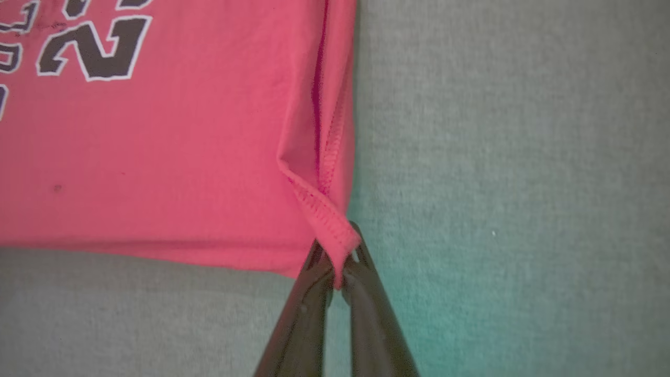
does the camera sit more than 4 inches from the red cloth @ x=157, y=146
yes
Guess how far the point at x=67, y=340 is from the lens. I need it in inches.
5.8 inches.
From the camera, how far is the point at x=396, y=144 in inches?
I'd say 4.8 inches.
how far is the red cloth @ x=157, y=146 from the point at x=356, y=215 in real life
I need it in inches.
Around 4.4 inches.
For this image, determine the depth of the point at x=356, y=215. I need it in inches.
4.8 inches.
